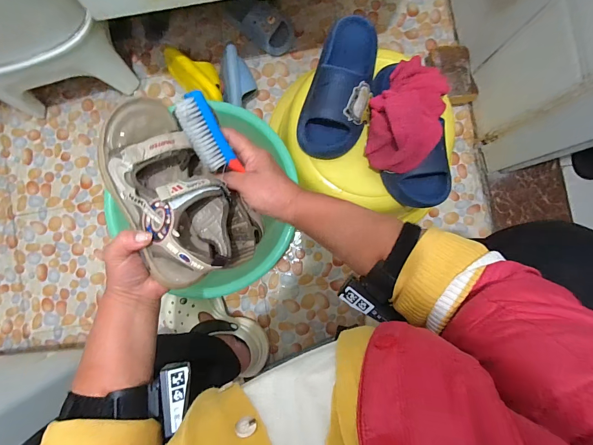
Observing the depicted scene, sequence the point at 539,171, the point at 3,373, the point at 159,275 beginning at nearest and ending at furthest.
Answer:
1. the point at 159,275
2. the point at 3,373
3. the point at 539,171

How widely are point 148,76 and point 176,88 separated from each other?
76mm

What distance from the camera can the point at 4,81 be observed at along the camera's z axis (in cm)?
62.7

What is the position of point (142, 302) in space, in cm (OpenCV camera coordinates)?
(-18.3, 9.5, 36.1)

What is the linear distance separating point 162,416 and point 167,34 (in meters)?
0.861

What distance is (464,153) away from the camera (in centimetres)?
75.2

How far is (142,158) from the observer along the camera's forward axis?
31.6 cm

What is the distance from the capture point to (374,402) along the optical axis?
18.6cm

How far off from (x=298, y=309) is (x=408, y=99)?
1.709ft

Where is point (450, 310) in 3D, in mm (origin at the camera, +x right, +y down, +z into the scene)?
(144, 82, 284)

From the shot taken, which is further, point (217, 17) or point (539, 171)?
point (217, 17)

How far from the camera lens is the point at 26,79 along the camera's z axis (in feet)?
2.089

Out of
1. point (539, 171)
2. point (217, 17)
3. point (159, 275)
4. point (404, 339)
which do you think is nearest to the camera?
point (404, 339)

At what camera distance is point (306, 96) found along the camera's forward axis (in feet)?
1.954

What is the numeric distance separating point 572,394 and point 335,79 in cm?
49.6

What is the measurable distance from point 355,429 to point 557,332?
0.506 ft

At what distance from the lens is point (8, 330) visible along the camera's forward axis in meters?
0.748

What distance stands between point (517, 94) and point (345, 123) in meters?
0.364

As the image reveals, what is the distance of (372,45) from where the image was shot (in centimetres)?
57.2

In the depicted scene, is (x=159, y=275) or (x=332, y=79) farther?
(x=332, y=79)

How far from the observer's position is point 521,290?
0.255 m

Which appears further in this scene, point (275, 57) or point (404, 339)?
point (275, 57)

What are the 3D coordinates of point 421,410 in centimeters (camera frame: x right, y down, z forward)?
(7.1, 10.7, 17.3)
